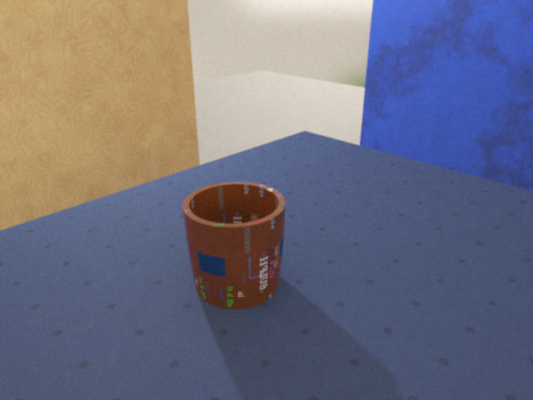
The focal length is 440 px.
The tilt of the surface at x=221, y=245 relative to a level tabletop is 88°.
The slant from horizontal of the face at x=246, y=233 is 89°.
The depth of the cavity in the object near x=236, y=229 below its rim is 0.063 m.
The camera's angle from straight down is 64°.
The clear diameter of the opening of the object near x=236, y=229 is 0.062 m.
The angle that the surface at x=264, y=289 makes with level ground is 84°.
